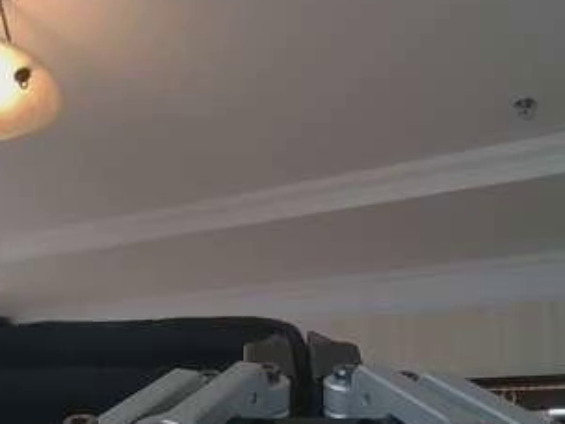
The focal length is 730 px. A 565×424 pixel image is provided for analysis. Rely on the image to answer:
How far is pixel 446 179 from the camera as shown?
278.4 centimetres

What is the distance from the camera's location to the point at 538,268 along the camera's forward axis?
3306 mm

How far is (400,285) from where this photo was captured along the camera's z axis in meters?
3.611

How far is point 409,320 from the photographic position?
11.653ft

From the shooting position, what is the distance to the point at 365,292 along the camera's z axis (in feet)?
12.188

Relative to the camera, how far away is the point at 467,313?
3.426m

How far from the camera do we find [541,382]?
3138 mm
